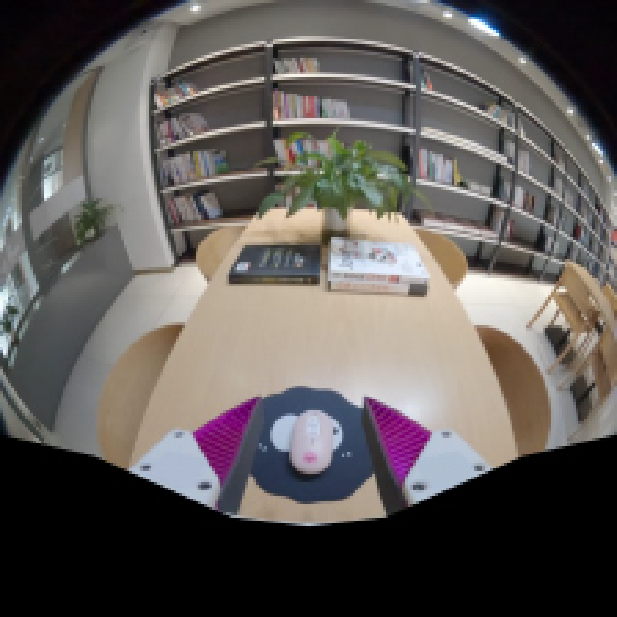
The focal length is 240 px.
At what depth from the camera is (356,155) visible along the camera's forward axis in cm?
66.1

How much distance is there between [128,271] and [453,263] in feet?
9.35

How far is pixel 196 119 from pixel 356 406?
2.31 meters

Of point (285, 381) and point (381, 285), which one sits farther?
point (381, 285)

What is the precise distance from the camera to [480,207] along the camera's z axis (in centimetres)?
191.1

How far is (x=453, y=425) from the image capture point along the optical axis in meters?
0.32

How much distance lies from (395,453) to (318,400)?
0.30m

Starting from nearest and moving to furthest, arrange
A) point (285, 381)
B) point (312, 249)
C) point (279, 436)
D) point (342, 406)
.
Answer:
point (279, 436) < point (342, 406) < point (285, 381) < point (312, 249)

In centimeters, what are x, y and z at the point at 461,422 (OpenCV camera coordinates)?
(26.7, 20.2, 32.2)

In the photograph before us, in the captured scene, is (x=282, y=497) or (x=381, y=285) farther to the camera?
(x=381, y=285)

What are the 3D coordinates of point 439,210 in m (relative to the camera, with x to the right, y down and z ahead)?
(1.310, -0.976, 2.027)

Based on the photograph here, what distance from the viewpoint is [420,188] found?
1907 millimetres

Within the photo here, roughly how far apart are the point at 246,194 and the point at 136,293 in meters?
1.47

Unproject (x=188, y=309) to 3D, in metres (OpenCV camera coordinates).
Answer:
(-0.955, 0.017, 1.748)

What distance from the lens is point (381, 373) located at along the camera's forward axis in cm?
41.9

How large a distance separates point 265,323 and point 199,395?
212 mm

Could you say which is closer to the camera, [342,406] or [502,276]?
[342,406]

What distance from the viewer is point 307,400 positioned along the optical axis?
0.38 metres

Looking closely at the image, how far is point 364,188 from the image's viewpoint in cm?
55.5

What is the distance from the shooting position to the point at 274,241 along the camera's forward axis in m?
0.83

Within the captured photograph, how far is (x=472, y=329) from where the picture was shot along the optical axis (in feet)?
1.61

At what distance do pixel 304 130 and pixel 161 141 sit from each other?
1314mm

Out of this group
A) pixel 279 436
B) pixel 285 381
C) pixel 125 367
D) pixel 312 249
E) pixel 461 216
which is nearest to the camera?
pixel 279 436
